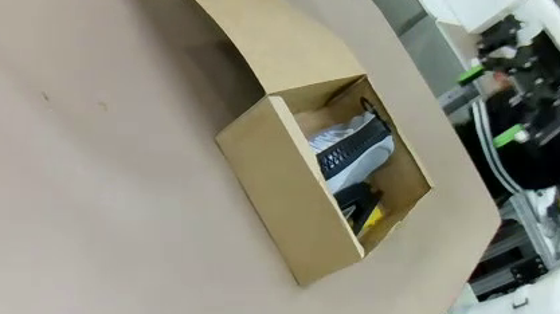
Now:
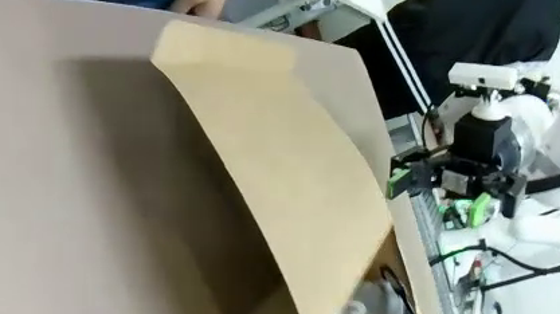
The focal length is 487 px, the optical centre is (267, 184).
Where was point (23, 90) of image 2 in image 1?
[109, 5]
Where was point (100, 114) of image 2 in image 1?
[152, 18]
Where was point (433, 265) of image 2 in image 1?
[511, 195]
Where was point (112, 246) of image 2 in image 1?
[163, 72]
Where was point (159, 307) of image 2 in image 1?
[194, 106]
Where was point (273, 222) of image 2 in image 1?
[241, 37]
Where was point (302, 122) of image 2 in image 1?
[279, 12]
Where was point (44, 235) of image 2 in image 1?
[125, 62]
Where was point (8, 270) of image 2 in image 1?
[107, 72]
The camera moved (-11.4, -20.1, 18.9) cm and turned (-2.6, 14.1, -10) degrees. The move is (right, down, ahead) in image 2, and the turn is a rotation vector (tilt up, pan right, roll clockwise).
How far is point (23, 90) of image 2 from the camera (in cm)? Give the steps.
Same point in image 1: (109, 5)
Lens distortion: too large to triangulate
Estimated depth ≈ 23.6 cm
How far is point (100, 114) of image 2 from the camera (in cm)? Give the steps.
Same point in image 1: (152, 18)
Lens distortion: too large to triangulate
Estimated depth ≈ 28.3 cm
